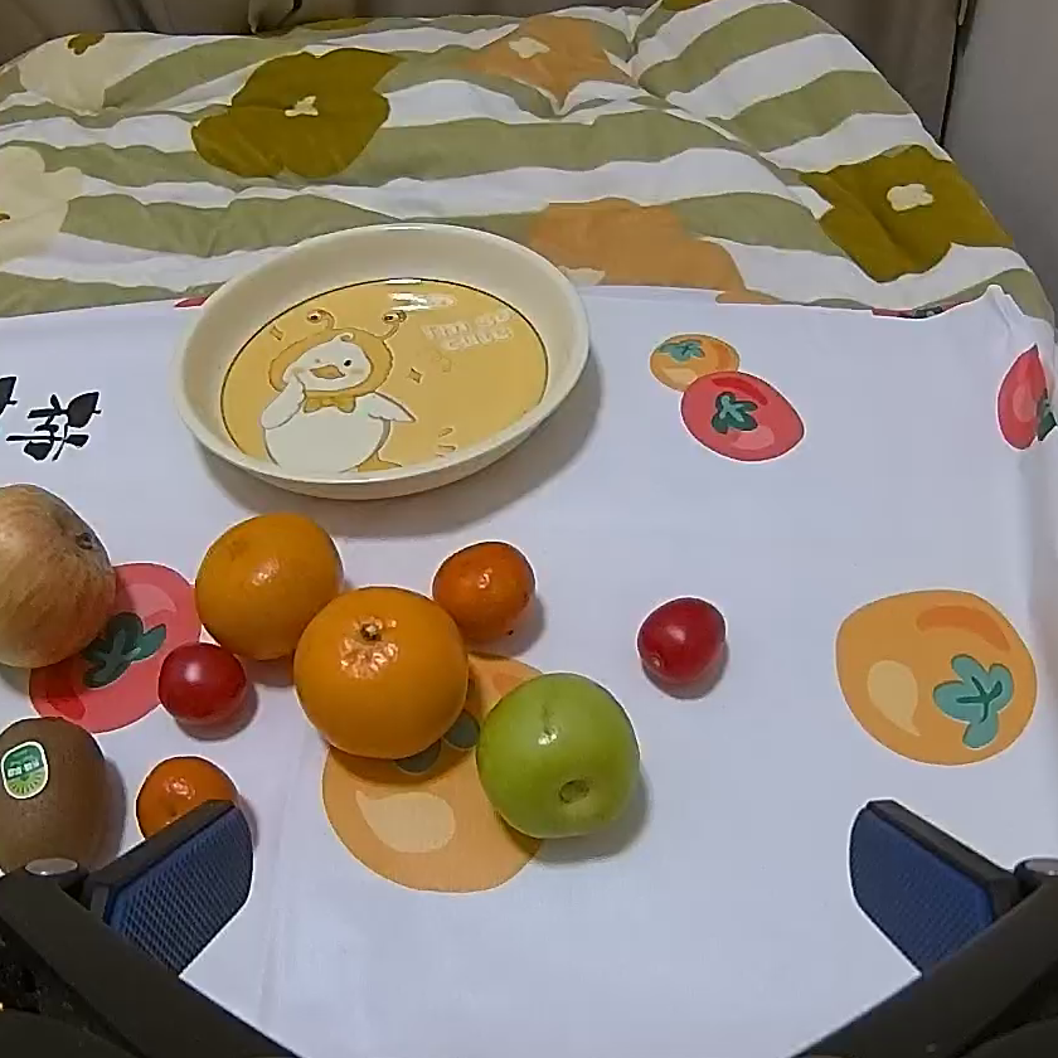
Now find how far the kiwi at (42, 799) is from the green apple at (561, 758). Estimated: 17.5 cm.
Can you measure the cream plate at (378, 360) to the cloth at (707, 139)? Around 60.2 cm.
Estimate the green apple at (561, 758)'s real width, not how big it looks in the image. Looks like 5.0 cm.
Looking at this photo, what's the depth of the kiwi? That's 27.9 cm.
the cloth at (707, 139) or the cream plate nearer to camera The cream plate sits closer.
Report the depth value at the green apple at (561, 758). I'd estimate 28.5 cm.
